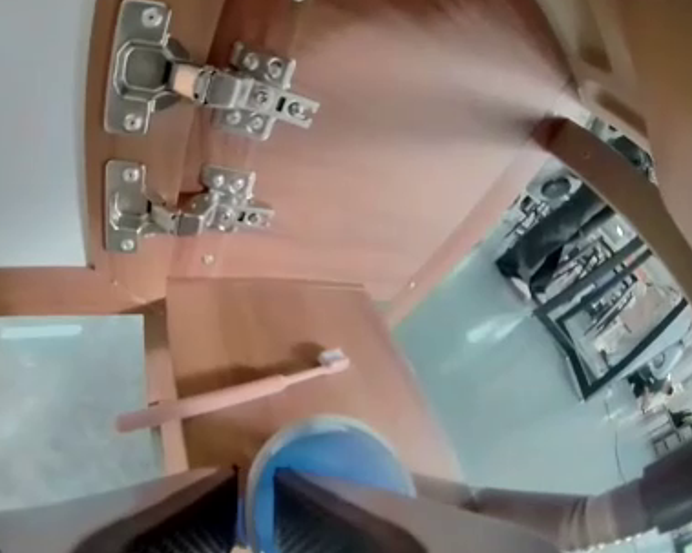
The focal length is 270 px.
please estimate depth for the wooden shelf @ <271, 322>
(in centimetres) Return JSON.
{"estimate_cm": 22.5}
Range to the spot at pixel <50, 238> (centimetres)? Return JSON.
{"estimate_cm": 11.2}
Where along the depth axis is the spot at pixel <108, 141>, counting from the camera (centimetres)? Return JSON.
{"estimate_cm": 10.2}
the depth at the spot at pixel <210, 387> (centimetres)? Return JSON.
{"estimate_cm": 15.6}
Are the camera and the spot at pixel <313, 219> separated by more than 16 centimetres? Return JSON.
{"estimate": true}
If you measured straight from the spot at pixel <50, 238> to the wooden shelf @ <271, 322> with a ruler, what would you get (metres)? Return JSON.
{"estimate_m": 0.180}
